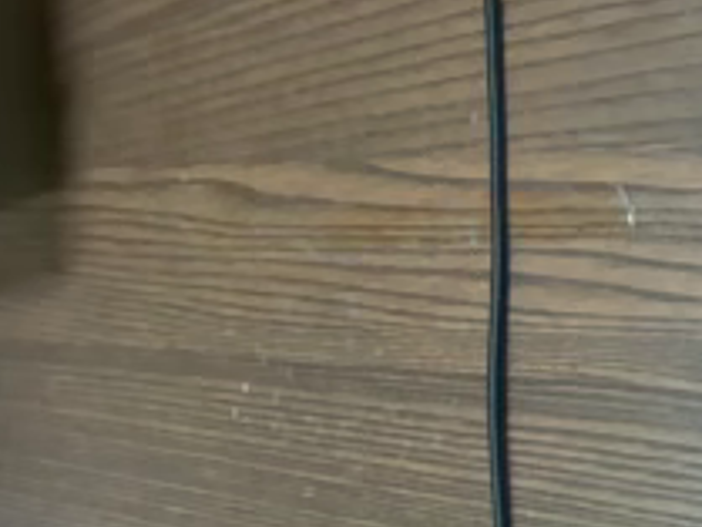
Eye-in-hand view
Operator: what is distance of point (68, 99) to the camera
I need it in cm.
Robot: 50.0 centimeters
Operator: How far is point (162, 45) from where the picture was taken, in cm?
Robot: 46.5 centimeters
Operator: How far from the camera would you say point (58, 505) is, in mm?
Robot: 496 millimeters
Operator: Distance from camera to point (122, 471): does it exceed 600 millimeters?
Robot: Nope
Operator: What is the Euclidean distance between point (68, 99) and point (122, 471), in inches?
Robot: 6.3 inches
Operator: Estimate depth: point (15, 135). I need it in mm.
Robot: 522 millimeters
